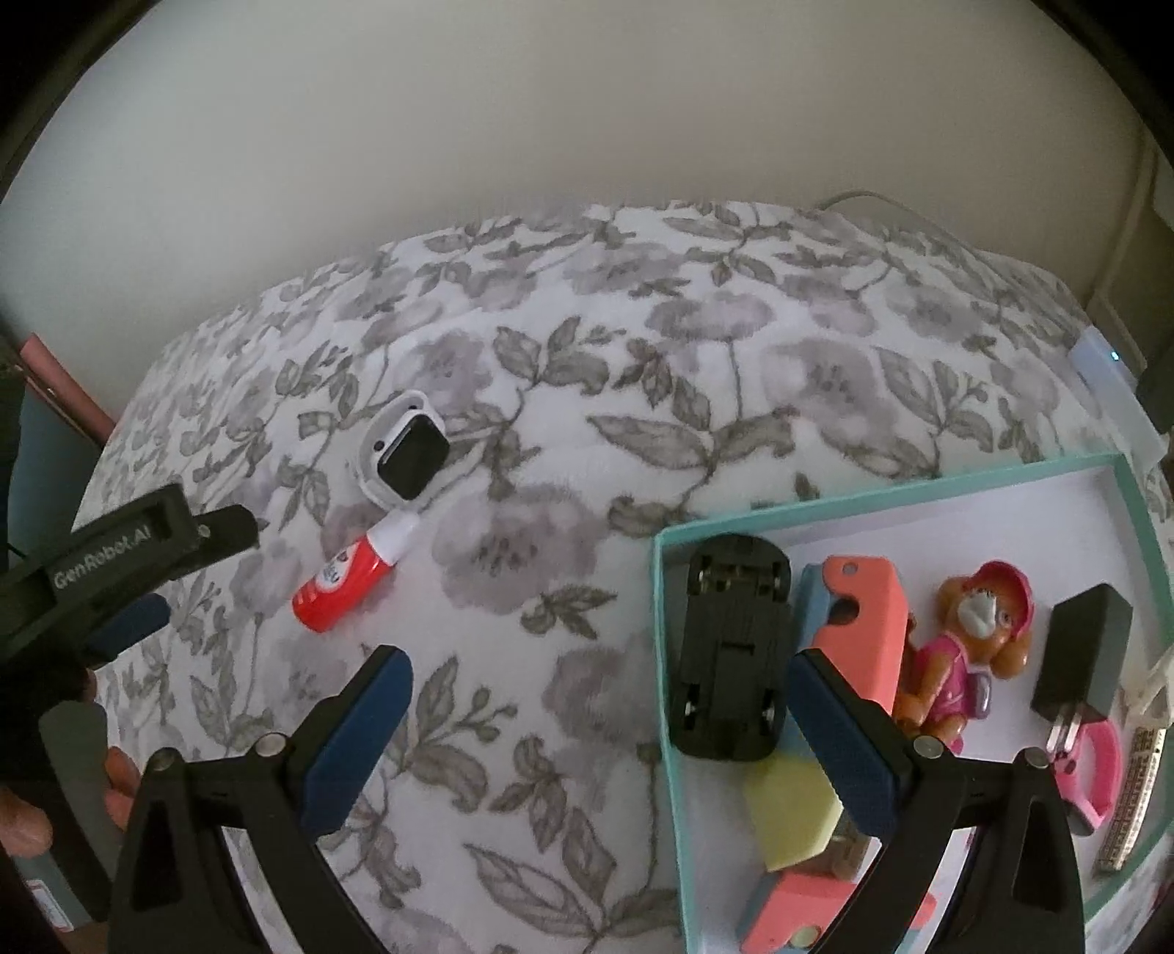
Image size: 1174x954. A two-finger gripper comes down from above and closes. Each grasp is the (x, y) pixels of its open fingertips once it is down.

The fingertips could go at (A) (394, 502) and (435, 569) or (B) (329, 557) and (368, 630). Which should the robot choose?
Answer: B

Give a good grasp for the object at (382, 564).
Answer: [[308, 635], [428, 505]]

